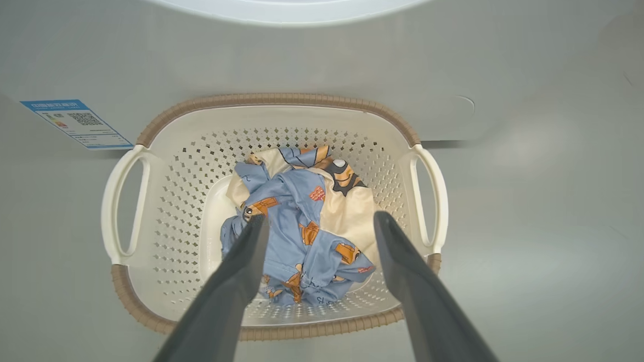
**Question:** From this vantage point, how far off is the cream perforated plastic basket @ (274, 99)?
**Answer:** 28.5 centimetres

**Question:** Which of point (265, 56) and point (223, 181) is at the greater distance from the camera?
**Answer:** point (223, 181)

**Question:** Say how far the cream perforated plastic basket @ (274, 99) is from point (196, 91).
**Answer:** 7.7 centimetres

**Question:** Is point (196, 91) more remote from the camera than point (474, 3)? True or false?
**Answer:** true

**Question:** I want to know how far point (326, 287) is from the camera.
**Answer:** 29.2 centimetres

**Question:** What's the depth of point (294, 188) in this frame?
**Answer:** 30.4 centimetres

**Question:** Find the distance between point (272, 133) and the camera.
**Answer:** 32.6 centimetres

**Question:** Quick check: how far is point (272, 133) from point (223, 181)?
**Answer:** 10.3 centimetres

